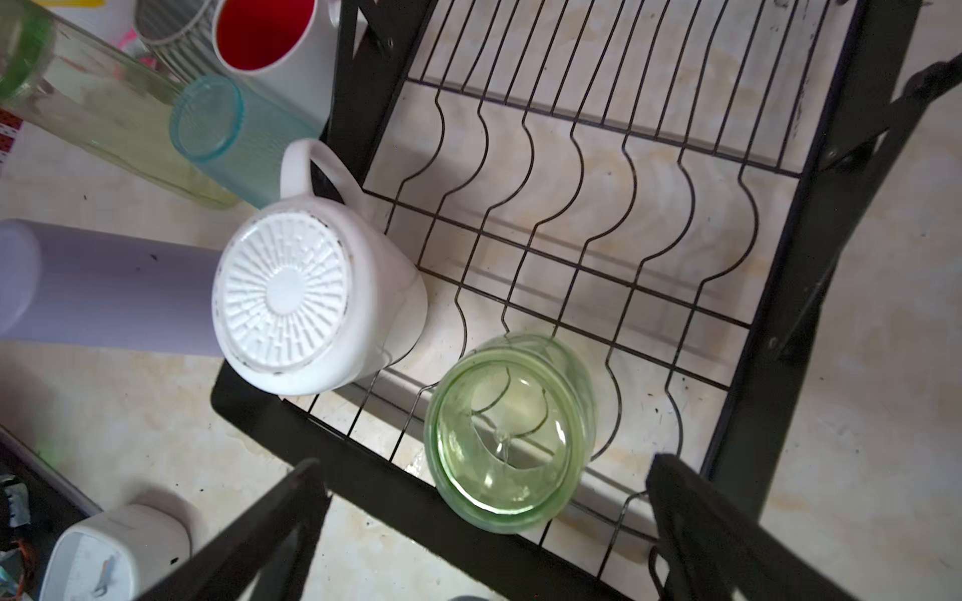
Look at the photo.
In a mirror-image copy of this picture, where would the white mug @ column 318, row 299 be relative to the lavender tumbler: left or right?
(A) left
(B) right
A
If this image had been mistakenly mirrored left-to-right, on which side of the lavender tumbler would the white mug appear, right or left?
(A) right
(B) left
B
